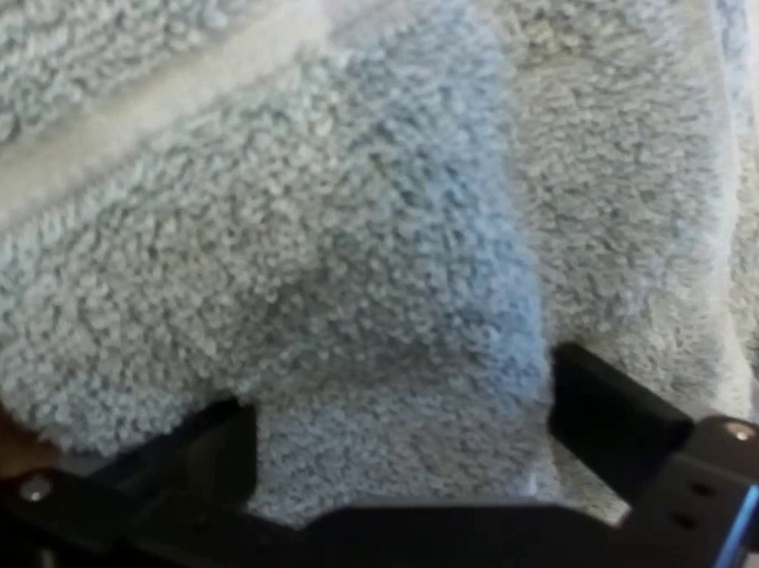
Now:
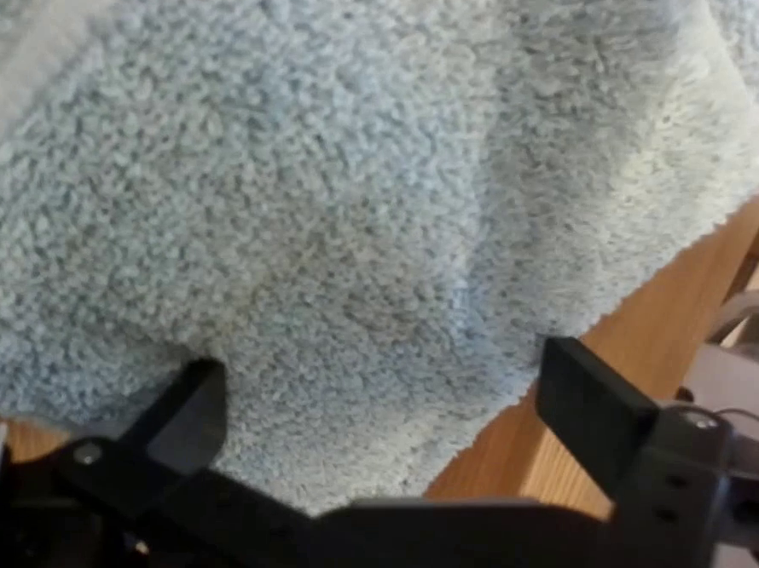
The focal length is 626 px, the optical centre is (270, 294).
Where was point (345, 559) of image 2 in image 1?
on the gripper
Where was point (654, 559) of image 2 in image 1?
on the gripper
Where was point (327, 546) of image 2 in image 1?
on the gripper
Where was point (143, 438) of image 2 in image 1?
on the gripper
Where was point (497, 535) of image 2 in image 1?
on the gripper
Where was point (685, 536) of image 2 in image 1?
on the gripper
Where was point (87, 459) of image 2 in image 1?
on the gripper
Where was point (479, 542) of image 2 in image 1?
on the gripper
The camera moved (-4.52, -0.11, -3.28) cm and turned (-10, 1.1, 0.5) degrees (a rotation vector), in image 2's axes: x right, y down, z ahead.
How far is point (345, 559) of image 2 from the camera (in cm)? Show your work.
Match in image 1: it moves with the camera, so can't triangulate
Depth by eye: about 7.5 cm
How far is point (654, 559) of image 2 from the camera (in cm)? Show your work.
Match in image 1: it moves with the camera, so can't triangulate
Depth by eye: about 7.4 cm
